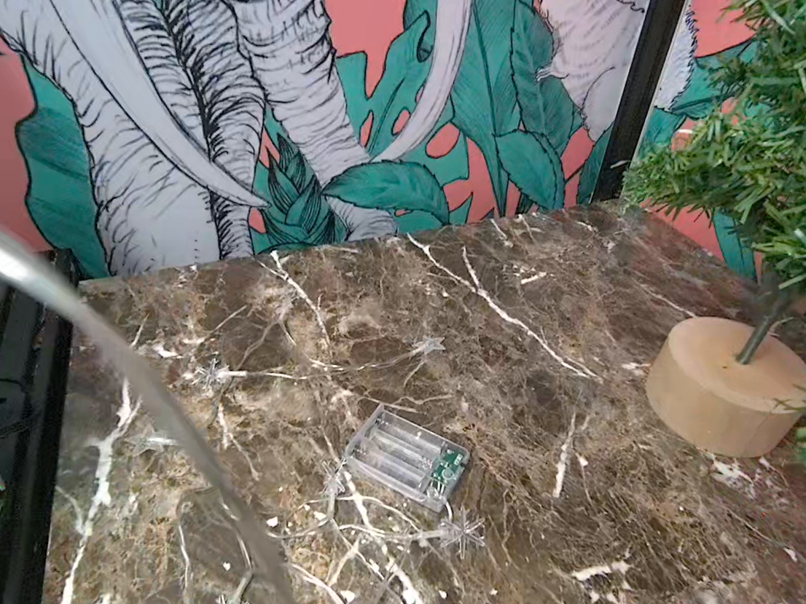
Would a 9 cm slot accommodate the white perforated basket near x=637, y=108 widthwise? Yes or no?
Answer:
Not in view.
